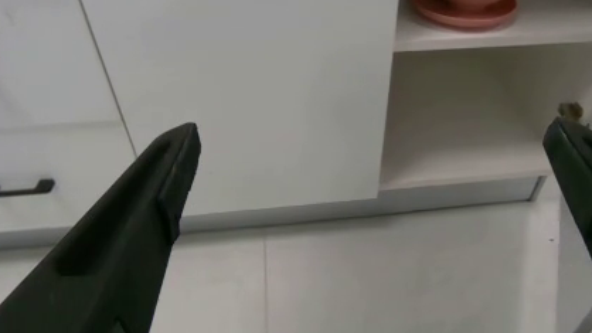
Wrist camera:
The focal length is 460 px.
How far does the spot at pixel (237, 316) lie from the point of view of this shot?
800 mm
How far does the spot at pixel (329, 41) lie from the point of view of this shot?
639 mm
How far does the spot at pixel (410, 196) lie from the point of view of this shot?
917 mm
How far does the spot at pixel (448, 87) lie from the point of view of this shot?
1018 mm
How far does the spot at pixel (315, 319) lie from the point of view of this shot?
790 mm
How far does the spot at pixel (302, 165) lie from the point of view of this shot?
777 mm
